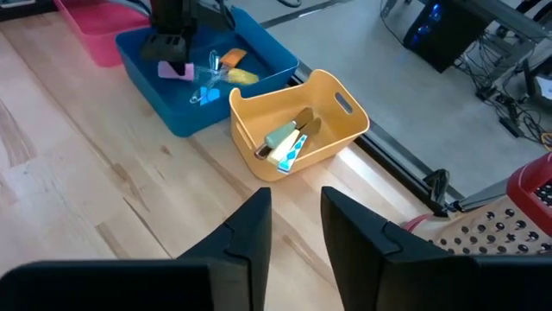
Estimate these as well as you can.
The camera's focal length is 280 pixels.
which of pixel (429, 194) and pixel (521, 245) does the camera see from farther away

pixel (429, 194)

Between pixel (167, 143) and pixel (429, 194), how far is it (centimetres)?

44

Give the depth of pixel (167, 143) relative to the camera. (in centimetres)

42

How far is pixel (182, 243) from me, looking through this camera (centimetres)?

35

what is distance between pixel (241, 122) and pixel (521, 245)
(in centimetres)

33

